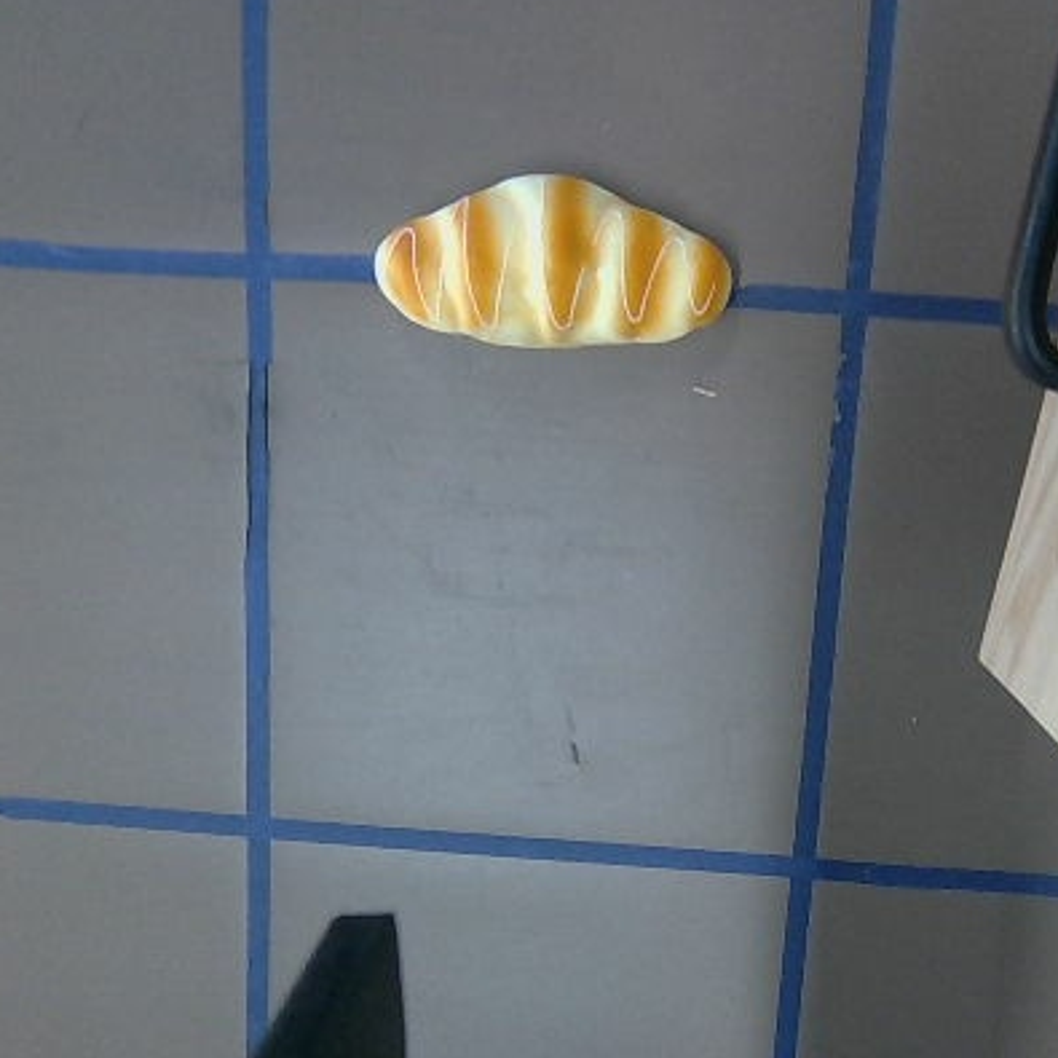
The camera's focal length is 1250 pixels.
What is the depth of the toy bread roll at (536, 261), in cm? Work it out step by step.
True size ≈ 12.9 cm
Edge pixels: (376, 261), (729, 261)
Apparent size = 729 − 376 = 353 px
Distance = focal length × true size ÷ apparent size = 1250 × 12.9 ÷ 353 = 45.7 cm
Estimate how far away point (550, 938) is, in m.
0.534
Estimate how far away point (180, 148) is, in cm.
47.3
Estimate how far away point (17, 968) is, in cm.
54.6
